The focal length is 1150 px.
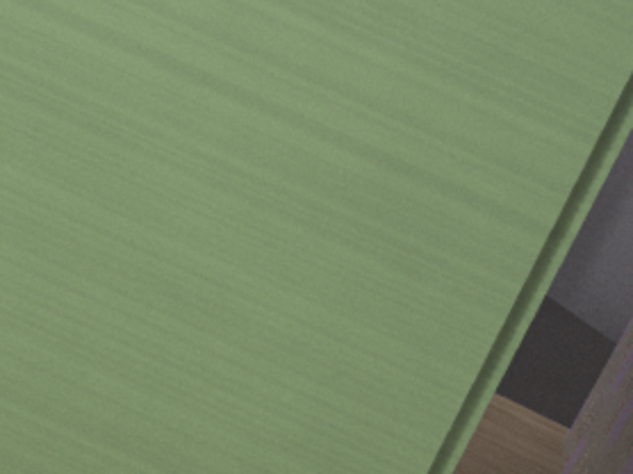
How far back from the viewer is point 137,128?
13.27 inches

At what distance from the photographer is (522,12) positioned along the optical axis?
1.005 feet

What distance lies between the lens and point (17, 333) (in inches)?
14.41

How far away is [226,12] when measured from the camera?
0.321 meters

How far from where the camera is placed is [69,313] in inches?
14.18

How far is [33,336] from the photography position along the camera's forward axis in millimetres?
365

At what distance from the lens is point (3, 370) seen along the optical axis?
0.371m

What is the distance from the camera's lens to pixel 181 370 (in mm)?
359

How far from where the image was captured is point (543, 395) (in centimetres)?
266.4
